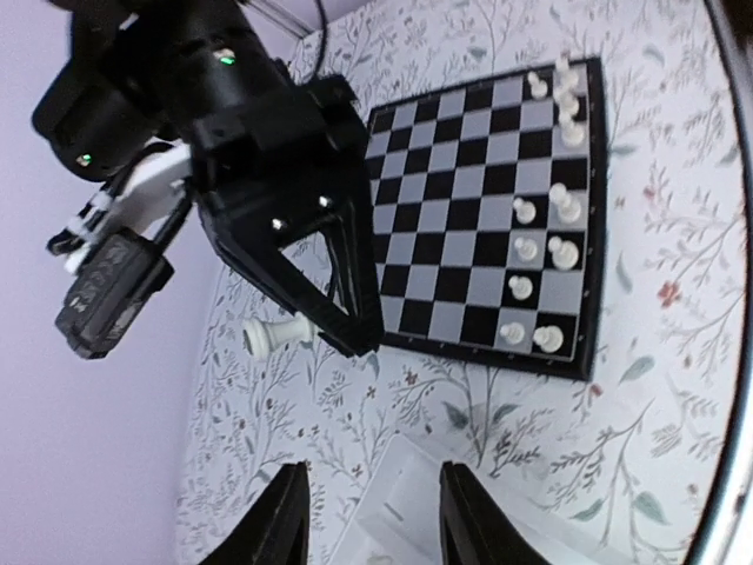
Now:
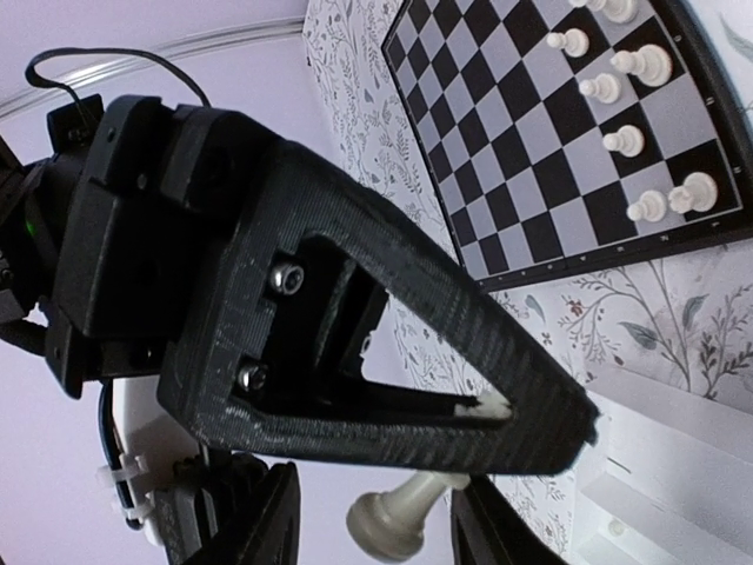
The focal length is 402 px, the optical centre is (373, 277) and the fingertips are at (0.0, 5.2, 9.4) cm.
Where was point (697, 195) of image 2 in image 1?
[550, 339]
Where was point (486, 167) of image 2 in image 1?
[401, 247]
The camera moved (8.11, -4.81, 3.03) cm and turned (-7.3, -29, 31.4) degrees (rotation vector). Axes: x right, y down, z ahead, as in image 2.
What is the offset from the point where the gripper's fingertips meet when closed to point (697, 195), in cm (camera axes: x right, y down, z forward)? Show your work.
In image 1: (550, 339)
Lens distortion: too large to triangulate
Depth by eye ≈ 13.5 cm
Right of the camera ≈ 14.3 cm
Down from the camera ≈ -3.6 cm
Offset = (right, down, depth) − fingertips = (14.3, -3.6, 13.5) − (0.0, 5.2, 9.4) = (14.3, -8.8, 4.1) cm
Between the fingers? no
